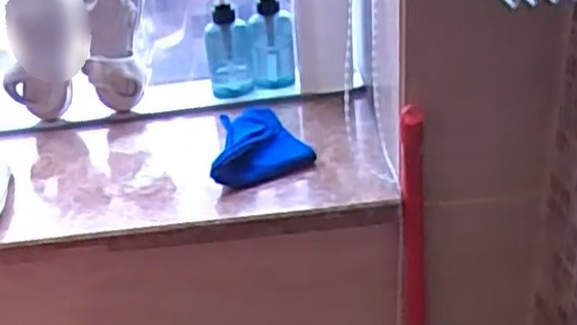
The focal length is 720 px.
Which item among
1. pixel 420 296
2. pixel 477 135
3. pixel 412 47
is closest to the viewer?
pixel 412 47

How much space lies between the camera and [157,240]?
78.1cm

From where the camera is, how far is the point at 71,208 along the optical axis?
811mm

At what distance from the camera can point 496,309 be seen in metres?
0.876

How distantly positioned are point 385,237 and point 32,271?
38.5 cm

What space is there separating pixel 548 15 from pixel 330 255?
344 millimetres

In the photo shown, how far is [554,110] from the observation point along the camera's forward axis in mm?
735

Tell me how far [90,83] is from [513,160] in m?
0.512

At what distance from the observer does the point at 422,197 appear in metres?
0.815

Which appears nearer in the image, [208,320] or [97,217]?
[97,217]

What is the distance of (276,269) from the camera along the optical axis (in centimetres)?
82.8

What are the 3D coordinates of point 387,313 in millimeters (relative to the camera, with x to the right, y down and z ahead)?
(118, 180, 878)

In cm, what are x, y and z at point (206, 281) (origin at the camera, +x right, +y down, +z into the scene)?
(-9.4, 13.7, 82.6)

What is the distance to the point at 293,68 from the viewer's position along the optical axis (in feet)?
3.288

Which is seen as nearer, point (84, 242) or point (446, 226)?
point (84, 242)

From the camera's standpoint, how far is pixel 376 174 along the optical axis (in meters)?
0.795

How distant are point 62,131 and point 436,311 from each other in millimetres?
545

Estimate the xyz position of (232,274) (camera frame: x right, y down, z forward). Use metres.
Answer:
(-0.065, 0.128, 0.825)

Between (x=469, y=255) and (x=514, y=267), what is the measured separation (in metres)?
0.050

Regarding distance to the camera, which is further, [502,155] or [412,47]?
[502,155]

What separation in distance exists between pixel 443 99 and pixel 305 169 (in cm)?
16.8

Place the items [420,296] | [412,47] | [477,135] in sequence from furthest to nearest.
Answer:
[420,296] → [477,135] → [412,47]

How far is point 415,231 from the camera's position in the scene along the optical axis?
838mm
